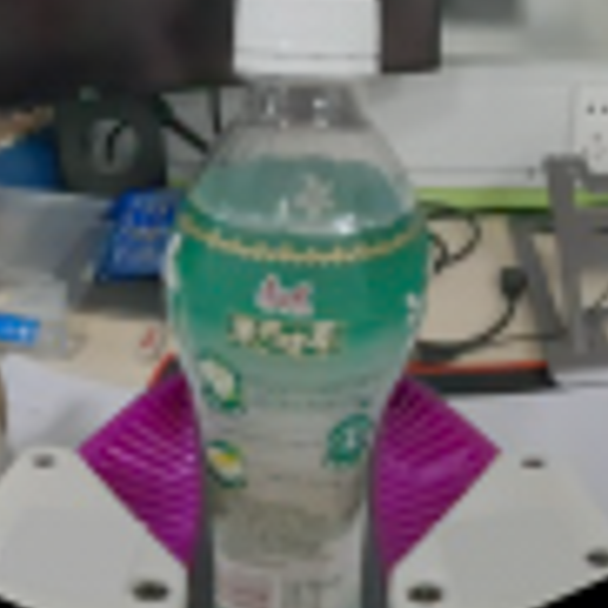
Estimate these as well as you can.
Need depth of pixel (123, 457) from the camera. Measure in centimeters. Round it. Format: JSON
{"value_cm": 11}

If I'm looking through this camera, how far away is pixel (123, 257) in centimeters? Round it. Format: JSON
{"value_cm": 45}

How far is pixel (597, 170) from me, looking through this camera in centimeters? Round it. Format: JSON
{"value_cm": 49}

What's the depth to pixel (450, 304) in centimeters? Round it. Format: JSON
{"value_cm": 43}

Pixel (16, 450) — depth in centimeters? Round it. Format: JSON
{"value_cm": 30}

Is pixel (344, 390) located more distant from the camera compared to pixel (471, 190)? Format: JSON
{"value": false}

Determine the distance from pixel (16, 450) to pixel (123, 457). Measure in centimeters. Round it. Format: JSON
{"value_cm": 24}

